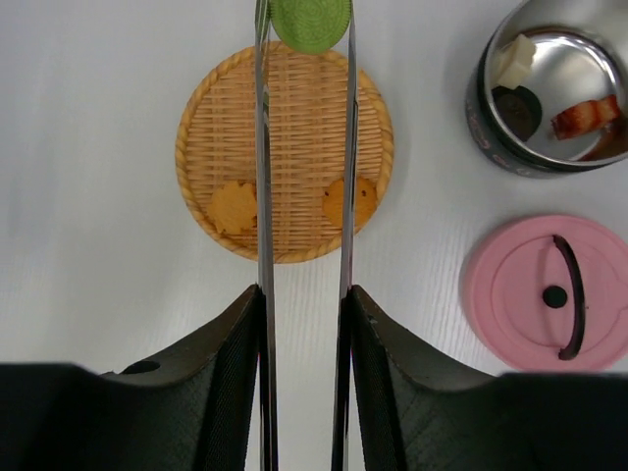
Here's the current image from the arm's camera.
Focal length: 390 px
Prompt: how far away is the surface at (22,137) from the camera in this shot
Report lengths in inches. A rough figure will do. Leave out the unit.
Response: 14

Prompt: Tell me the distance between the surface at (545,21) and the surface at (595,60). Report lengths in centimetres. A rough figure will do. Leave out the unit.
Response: 5

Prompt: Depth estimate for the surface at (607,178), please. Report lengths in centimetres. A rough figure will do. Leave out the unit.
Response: 29

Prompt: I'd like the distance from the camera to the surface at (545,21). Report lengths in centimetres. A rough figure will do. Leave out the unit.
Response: 27

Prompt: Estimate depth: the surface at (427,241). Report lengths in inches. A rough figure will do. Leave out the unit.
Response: 12

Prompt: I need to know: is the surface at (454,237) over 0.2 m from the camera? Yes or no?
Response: yes

